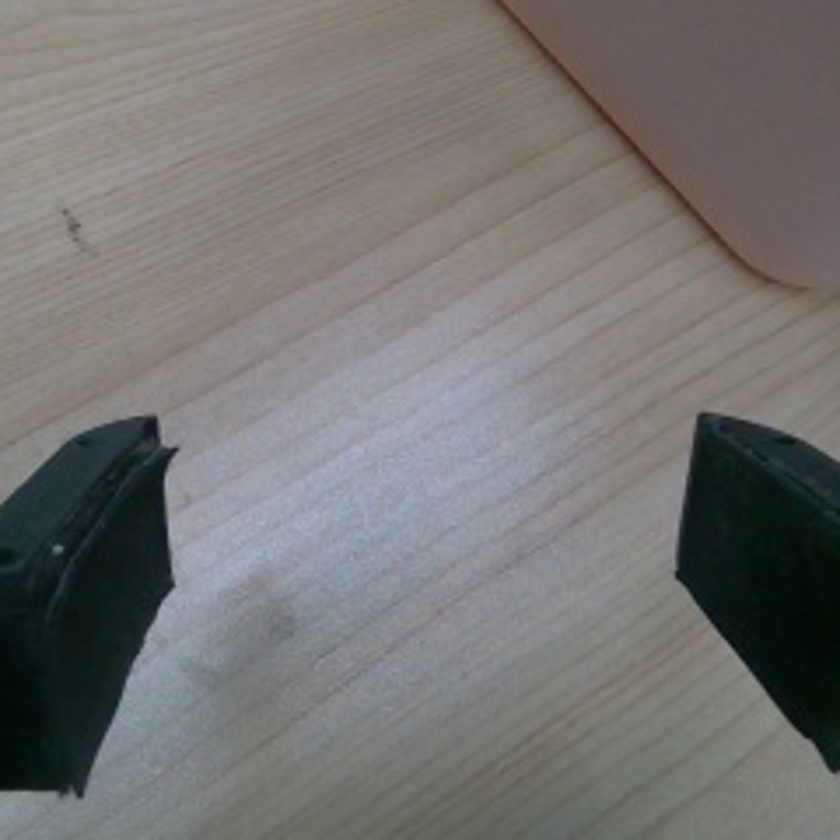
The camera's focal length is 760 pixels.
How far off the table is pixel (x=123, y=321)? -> 0.0 cm
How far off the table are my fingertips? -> 3.8 cm
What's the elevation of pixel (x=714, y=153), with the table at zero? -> 1.7 cm
